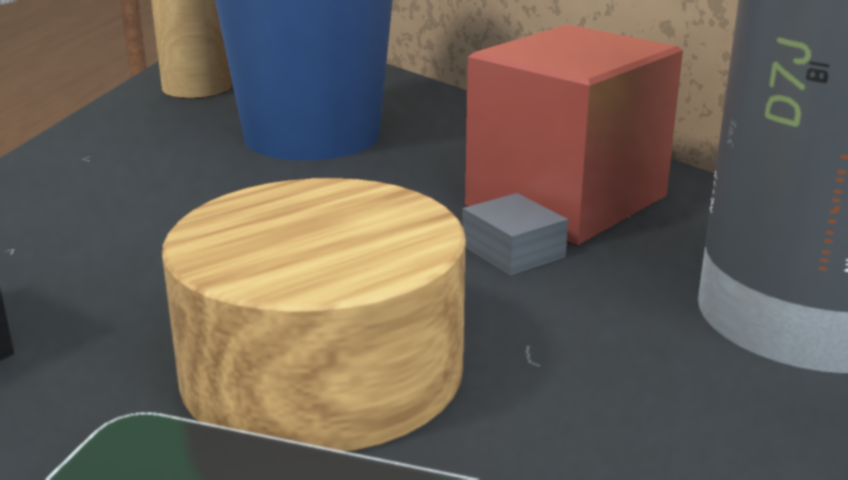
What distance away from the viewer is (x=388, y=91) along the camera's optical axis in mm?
399

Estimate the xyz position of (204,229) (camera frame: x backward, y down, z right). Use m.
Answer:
(-0.203, -0.002, -0.045)

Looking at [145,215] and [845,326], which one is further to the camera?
[145,215]

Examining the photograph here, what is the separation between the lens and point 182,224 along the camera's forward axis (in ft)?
0.674

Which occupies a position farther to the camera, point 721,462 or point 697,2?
point 697,2

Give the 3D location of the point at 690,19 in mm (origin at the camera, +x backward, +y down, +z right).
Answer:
(-309, -69, 83)

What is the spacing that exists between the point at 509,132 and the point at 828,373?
104 mm

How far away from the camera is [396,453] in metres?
0.189

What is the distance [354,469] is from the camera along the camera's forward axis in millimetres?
172

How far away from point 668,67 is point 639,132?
0.066 feet

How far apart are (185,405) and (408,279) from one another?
56 millimetres

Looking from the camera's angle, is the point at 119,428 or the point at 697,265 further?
the point at 697,265

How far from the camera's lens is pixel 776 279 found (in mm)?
212

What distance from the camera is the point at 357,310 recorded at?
0.579 feet

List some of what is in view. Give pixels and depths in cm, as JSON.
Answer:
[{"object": "block", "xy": [573, 124], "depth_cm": 25.6}]

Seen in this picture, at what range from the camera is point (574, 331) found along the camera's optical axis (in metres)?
0.230

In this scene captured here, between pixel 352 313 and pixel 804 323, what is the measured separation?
3.96 inches

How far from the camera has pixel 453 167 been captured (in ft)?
1.061
